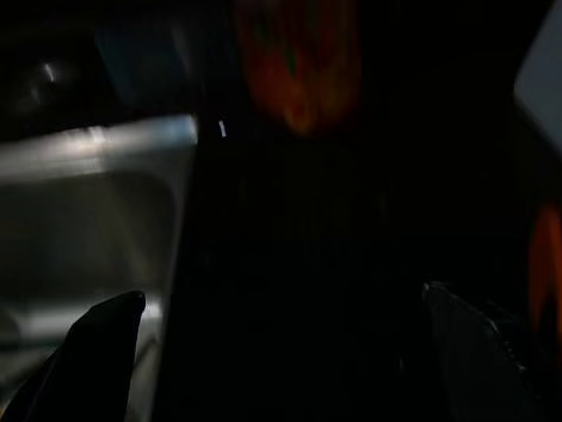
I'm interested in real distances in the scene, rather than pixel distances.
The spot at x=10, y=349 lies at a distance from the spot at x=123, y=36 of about 368 mm.
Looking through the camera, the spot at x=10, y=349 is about 520 mm away.
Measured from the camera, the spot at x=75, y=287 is 502 mm away.
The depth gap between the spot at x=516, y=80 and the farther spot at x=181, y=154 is 58 mm.
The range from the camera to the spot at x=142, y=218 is 447 mm.
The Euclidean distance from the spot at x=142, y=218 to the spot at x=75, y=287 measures 130 mm.
